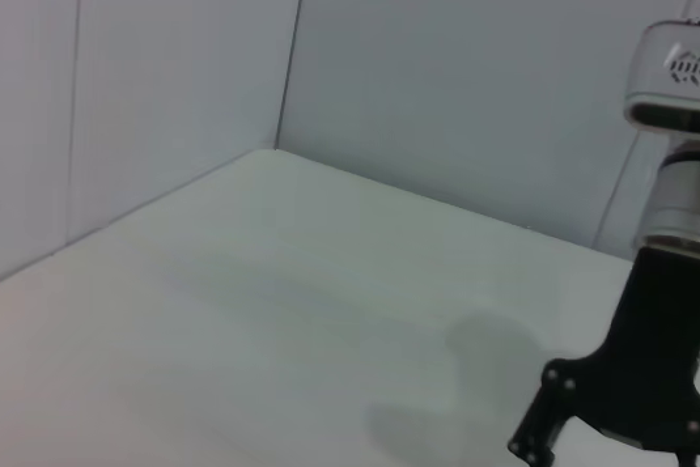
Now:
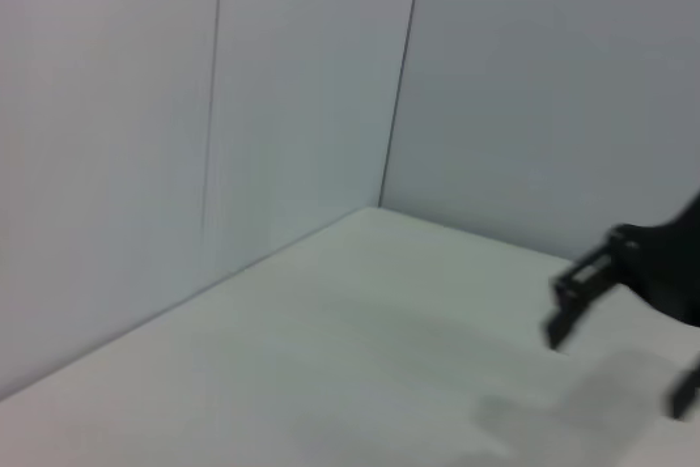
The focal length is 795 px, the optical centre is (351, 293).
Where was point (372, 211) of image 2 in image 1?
[267, 153]
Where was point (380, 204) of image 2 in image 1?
[276, 144]
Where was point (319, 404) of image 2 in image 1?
[200, 375]
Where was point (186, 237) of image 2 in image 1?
[50, 184]
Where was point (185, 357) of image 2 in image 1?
[48, 322]
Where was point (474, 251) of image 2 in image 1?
[373, 200]
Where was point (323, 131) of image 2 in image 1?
[211, 65]
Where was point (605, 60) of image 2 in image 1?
[511, 2]
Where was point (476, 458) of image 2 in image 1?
[367, 432]
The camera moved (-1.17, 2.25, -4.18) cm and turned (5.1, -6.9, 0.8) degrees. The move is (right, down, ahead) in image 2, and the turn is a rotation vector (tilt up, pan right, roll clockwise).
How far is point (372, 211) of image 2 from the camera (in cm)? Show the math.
Match in image 1: (267, 153)
Lens distortion: small
With the camera's turn undone = (267, 153) rotated by (-5.1, 6.9, -0.8) degrees = (362, 226)
Shift in y = 226 - 211 = 15 px
Pixels from centre = 226 - 293 = -67 px
Depth = (focal length · move down - pixels from centre · move ahead) / shift = (795 · 2.25 - (-67) · (-4.18)) / 15 = (1788.75 - 280.06) / 15 = 1508.69 / 15 = 100.6 cm
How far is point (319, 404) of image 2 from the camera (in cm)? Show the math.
Match in image 1: (200, 375)
Lens distortion: small
With the camera's turn undone = (200, 375) rotated by (-5.1, 6.9, -0.8) degrees = (298, 447)
Shift in y = 447 - 404 = 43 px
Pixels from centre = 447 - 293 = 154 px
Depth = (focal length · move down - pixels from centre · move ahead) / shift = (795 · 2.25 - 154 · (-4.18)) / 43 = (1788.75 - (-643.72)) / 43 = 2432.47 / 43 = 56.6 cm
